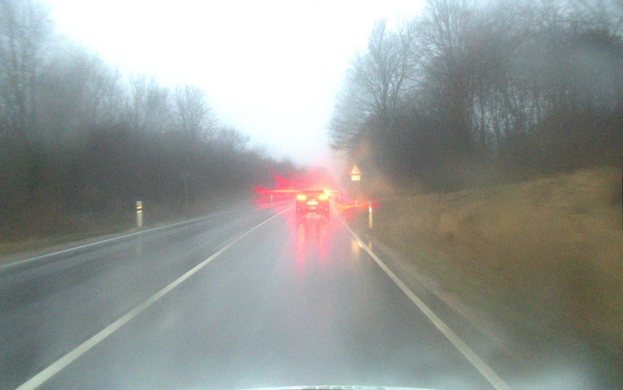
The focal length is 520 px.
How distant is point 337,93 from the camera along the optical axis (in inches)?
1382

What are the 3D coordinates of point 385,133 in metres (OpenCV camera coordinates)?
(4.64, -3.72, 35.19)

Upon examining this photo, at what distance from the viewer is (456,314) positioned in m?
7.06

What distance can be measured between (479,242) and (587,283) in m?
4.26

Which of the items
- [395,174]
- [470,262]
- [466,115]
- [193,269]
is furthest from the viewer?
[395,174]

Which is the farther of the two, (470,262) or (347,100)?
(347,100)

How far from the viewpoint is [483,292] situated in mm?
8082

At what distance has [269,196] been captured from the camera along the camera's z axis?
71082 mm

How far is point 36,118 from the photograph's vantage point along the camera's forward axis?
93.4 feet

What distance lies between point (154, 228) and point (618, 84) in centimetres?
1941

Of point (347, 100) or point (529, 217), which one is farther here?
point (347, 100)

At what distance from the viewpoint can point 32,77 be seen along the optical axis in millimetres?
28330

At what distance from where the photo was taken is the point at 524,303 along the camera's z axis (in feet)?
24.2

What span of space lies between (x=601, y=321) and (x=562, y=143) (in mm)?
17344

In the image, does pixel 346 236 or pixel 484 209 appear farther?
pixel 346 236

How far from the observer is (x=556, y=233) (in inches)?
416

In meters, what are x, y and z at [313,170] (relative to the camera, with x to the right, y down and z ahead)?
(-0.22, -1.36, 35.60)

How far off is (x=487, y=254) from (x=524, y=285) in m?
1.96

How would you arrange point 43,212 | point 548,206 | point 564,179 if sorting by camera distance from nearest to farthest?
point 548,206
point 564,179
point 43,212

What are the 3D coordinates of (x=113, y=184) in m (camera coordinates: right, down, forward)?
(-13.87, -0.47, 35.78)

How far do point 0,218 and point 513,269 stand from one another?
19734mm

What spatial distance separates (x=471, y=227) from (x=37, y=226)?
17.5 metres

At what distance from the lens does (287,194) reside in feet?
85.5
